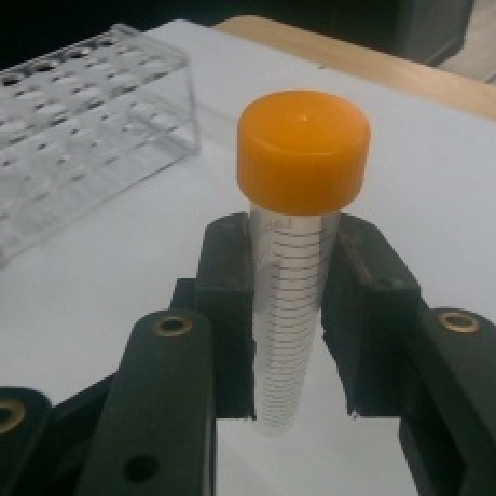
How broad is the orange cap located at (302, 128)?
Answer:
approx. 1.7 cm
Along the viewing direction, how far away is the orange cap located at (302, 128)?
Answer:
approx. 6.2 cm
